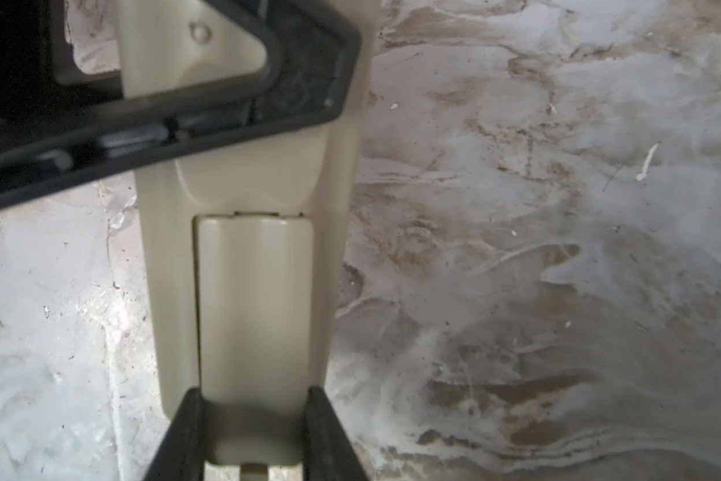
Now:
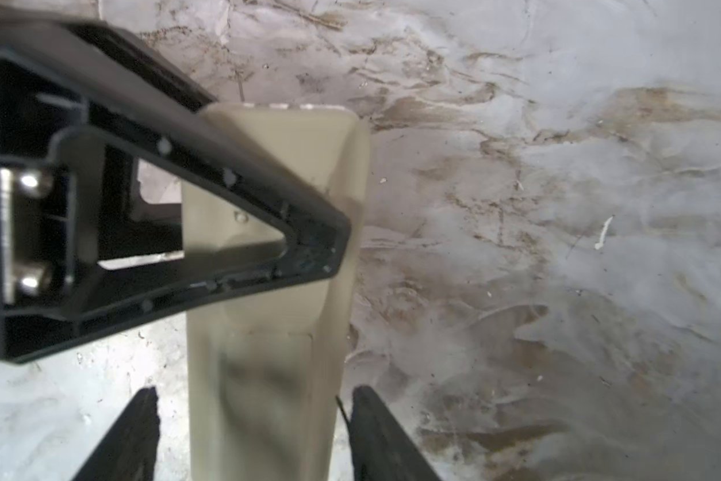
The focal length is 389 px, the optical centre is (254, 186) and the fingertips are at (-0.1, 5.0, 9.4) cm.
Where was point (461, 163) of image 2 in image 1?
[486, 85]
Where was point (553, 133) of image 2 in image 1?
[594, 48]
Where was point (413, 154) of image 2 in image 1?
[430, 75]
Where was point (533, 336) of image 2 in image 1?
[562, 279]
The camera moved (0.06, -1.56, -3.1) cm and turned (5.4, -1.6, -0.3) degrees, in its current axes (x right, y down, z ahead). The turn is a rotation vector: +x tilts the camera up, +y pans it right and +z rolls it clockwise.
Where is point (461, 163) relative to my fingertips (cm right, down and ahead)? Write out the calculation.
Same point in image 1: (486, 85)
Lens distortion: small, but non-square pixels can throw off triangulation
Estimated depth ≈ 21.9 cm
Right of the camera = (x − centre x) × depth ÷ focal length = (461 − 254) × 21.9 ÷ 389 = 11.7 cm
Down from the camera = (y − centre y) × depth ÷ focal length = (163 − 186) × 21.9 ÷ 389 = -1.3 cm
Offset = (right, down, depth) − fingertips = (11.7, -1.3, 21.9) − (-0.1, 5.0, 9.4) = (11.8, -6.3, 12.5) cm
Is that point where the fingertips would close? no
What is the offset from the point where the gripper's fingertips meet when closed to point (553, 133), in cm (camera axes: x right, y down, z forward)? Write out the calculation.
Same point in image 1: (594, 48)
Lens distortion: small
With the camera's turn undone = (594, 48) rotated by (-5.4, 1.6, 0.3) degrees = (604, 87)
Shift in x = 604 − 553 = 51 px
Pixels from centre = 604 − 254 = 350 px
Depth = (focal length × move right − pixels from centre × move ahead) ÷ shift = (389 × 0.06 − 350 × (-3.1)) ÷ 51 = (23.34 − (-1085)) ÷ 51 = 1108.34 ÷ 51 = 21.7 cm
Right of the camera ≈ 16.7 cm
Down from the camera ≈ -2.7 cm
Offset = (right, down, depth) − fingertips = (16.7, -2.7, 21.7) − (-0.1, 5.0, 9.4) = (16.8, -7.7, 12.3) cm
Is that point where the fingertips would close? no
